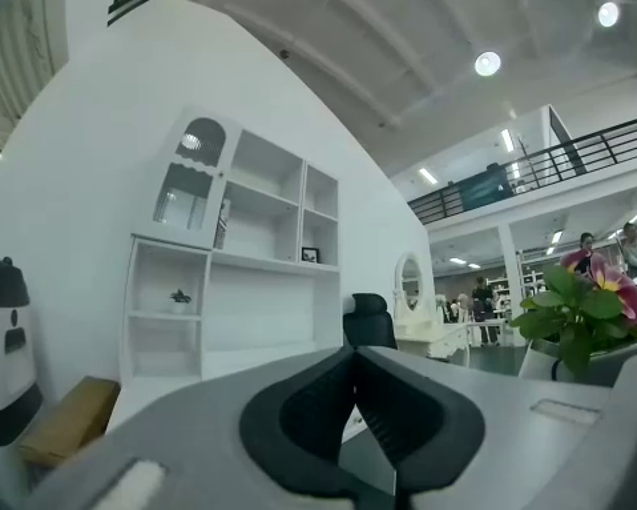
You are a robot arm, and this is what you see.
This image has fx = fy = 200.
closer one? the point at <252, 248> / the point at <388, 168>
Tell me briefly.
It looks like the point at <252, 248> is nearer.
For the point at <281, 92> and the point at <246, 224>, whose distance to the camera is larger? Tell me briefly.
Probably the point at <281, 92>.
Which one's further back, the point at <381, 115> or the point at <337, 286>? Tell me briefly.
I think the point at <381, 115>.
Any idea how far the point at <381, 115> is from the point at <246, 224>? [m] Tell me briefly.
About 5.251m apart.
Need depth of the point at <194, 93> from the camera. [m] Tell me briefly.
The depth is 0.830m.
